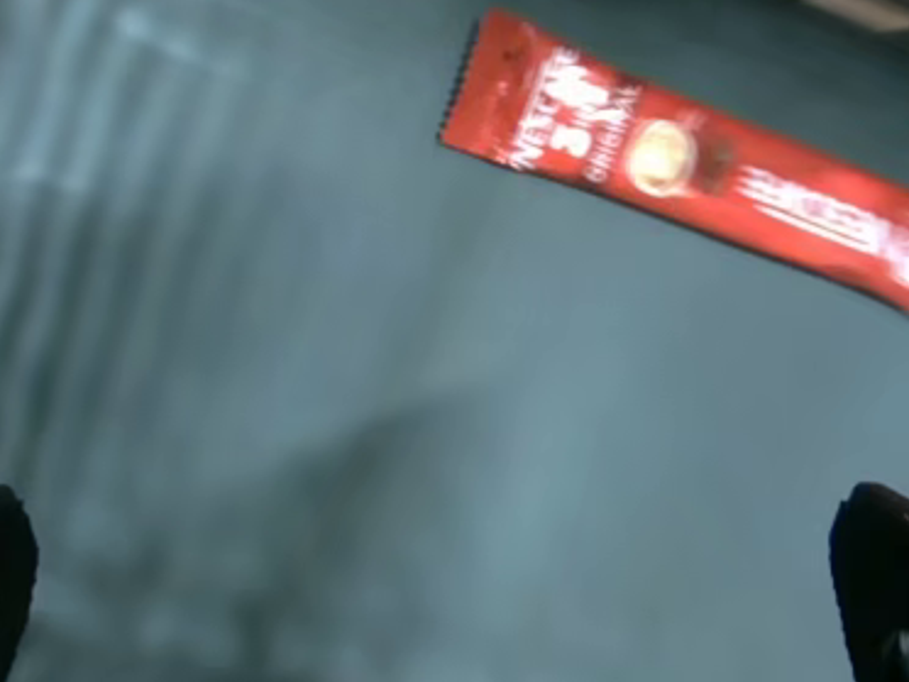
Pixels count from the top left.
(1) Along the tool's pointing axis, how far past the tip is the red snack bar wrapper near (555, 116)?
[A] 17 inches [B] 34 inches [C] 9 inches [D] 5 inches
Solution: D
(2) In the wrist camera image, what side-to-side and up-down translation aligns the tool tip with the red snack bar wrapper?
[A] left 1 inch and up 1 inch [B] right 1 inch and up 1 inch
Solution: B
